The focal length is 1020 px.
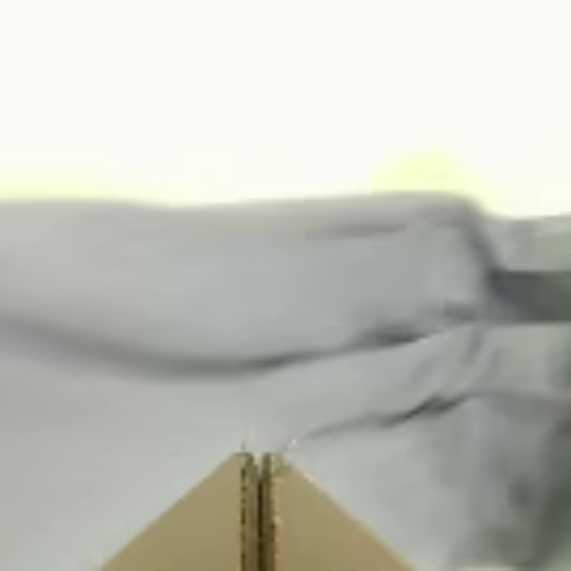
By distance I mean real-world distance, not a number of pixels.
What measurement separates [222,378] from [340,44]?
133mm

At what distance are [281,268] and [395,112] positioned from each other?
0.081 m

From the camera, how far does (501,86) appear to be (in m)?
0.431

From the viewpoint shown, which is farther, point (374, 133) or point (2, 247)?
point (374, 133)

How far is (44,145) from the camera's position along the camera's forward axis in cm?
32.1

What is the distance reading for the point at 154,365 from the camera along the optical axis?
13.59 inches

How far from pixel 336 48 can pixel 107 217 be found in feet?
0.378

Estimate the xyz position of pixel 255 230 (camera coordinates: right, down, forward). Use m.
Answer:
(-0.011, -0.020, 0.364)

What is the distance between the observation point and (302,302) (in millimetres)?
380

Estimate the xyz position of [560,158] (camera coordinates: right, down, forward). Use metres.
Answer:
(0.122, -0.056, 0.457)

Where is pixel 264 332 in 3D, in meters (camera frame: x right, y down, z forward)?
(-0.008, 0.017, 0.371)

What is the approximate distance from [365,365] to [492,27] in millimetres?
150

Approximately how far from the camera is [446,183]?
419mm

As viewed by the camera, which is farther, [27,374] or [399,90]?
[399,90]

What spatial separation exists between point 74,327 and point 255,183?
86 millimetres

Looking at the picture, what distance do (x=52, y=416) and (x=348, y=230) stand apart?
0.441ft

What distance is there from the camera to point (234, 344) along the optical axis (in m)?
0.364

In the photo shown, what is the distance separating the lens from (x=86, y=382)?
0.330 metres

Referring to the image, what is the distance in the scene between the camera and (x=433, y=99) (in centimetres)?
41.1

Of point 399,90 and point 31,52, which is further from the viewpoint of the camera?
point 399,90

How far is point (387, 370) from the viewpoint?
410 mm
